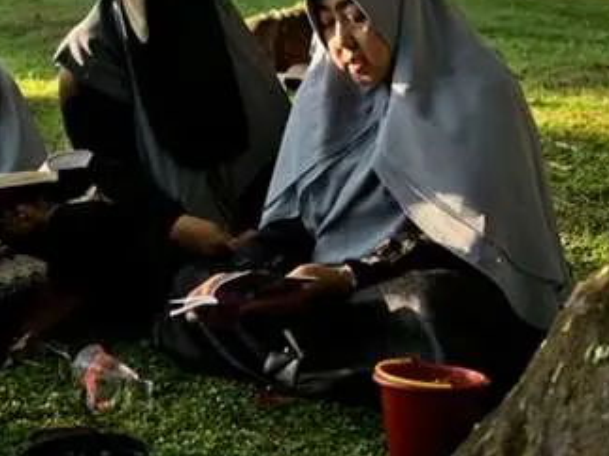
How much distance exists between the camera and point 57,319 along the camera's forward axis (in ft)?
16.5

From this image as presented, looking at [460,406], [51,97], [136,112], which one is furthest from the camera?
[51,97]

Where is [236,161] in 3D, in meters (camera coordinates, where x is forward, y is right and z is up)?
(5.38, -0.24, 0.23)

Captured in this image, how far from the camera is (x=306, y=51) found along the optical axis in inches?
312

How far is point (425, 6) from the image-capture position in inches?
176

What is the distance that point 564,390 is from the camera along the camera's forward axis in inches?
115

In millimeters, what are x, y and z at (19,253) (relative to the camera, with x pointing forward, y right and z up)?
(5009, -935, -84)

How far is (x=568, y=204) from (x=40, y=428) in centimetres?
355

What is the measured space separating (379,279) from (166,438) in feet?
2.55

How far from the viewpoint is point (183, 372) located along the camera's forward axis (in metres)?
4.71

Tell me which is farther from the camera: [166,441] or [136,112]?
[136,112]

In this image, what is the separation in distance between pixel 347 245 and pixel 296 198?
28 cm

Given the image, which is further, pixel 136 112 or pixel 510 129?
pixel 136 112

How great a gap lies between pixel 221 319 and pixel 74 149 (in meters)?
1.04

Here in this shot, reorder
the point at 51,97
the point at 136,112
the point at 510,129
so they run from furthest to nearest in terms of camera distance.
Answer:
1. the point at 51,97
2. the point at 136,112
3. the point at 510,129

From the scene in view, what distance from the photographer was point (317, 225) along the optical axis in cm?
471

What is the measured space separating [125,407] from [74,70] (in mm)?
1431

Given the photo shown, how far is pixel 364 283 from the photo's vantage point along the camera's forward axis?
14.3ft

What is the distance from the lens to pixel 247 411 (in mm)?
4287

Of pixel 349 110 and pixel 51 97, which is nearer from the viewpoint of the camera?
pixel 349 110

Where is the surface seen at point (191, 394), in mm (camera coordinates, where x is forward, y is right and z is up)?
(4471, -329, -485)

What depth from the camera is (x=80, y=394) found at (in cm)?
449

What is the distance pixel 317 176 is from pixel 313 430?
93cm
